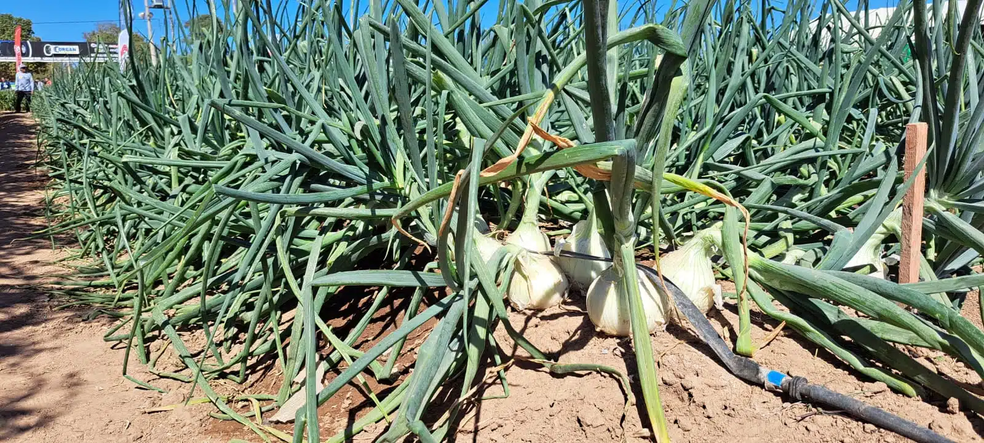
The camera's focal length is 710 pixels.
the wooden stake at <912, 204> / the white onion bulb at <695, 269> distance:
12 inches
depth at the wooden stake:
39 inches
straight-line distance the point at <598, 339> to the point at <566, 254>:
6 inches
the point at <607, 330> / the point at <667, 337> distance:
3 inches
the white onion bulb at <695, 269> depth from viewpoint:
39 inches
